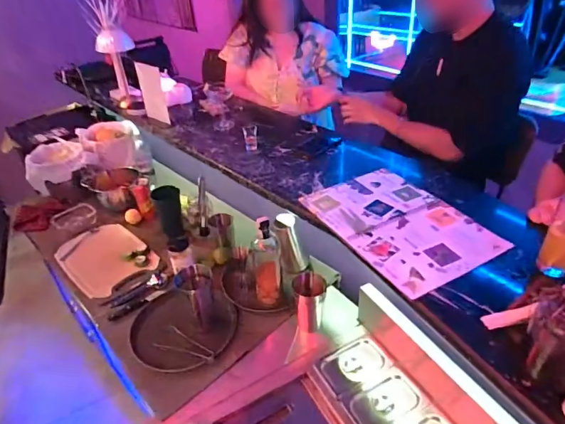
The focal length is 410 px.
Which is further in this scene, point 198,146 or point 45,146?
point 45,146

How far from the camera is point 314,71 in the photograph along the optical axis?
183.6cm

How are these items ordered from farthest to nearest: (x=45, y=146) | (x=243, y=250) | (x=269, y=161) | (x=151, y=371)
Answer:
(x=45, y=146), (x=269, y=161), (x=243, y=250), (x=151, y=371)

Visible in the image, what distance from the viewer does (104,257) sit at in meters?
1.318

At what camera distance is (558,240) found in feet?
2.522

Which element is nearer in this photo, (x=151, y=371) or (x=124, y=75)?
(x=151, y=371)

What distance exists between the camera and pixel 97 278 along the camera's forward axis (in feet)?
4.087

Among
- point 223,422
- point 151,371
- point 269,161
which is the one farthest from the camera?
point 269,161

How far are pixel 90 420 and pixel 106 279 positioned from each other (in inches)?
39.91

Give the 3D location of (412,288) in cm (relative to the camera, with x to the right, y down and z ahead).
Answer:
(25.0, 14.7, 78.3)

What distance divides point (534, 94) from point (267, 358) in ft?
6.600

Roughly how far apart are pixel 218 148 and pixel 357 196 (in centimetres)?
52.6

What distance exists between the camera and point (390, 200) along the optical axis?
1045 millimetres

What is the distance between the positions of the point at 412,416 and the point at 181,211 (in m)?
0.918

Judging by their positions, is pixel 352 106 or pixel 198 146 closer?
pixel 198 146

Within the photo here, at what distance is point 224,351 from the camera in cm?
102.2

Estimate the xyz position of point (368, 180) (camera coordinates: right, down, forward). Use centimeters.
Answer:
(24.1, -8.9, 114.3)

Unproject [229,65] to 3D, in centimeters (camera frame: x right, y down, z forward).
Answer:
(-24.3, -66.9, 186.1)

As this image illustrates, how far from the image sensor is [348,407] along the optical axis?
90.9 centimetres

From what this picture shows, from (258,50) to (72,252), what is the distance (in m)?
1.127

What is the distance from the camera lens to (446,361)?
84.7cm

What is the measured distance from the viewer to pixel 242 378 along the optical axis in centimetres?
98.6

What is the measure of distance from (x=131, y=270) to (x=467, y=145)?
4.169 feet
